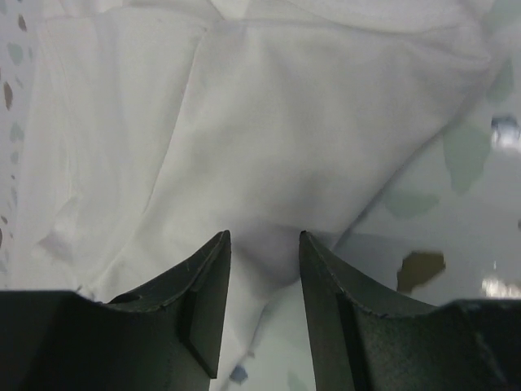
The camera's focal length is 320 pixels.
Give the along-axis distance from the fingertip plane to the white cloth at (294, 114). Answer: 3.5 cm forward.
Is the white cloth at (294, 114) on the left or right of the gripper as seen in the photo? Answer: Right, I think.
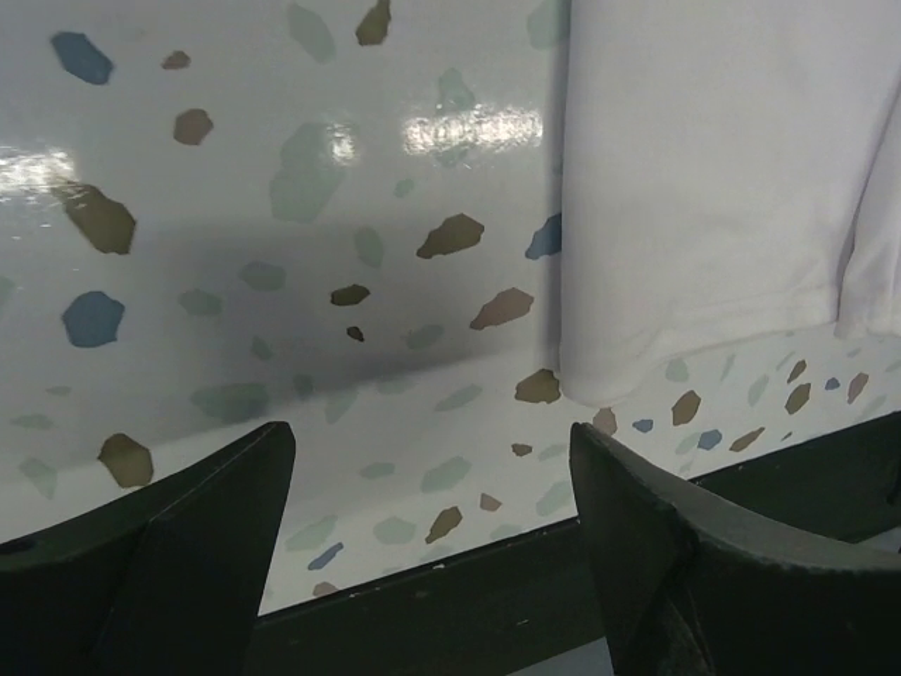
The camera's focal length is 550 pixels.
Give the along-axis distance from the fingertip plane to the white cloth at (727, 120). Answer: 7.2 cm forward.
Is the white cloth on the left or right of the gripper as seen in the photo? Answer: Right, I think.
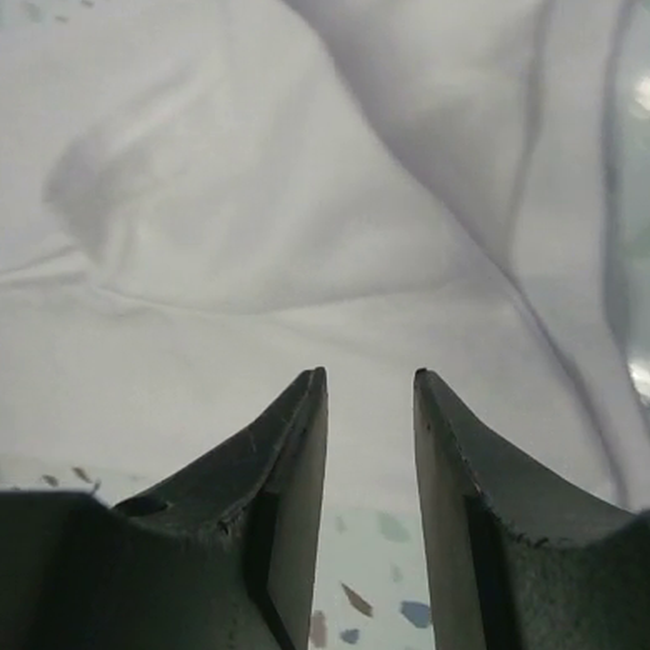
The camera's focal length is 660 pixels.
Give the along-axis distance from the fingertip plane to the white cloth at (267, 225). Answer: 11.4 cm forward.
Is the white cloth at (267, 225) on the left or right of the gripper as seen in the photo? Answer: Left, I think.
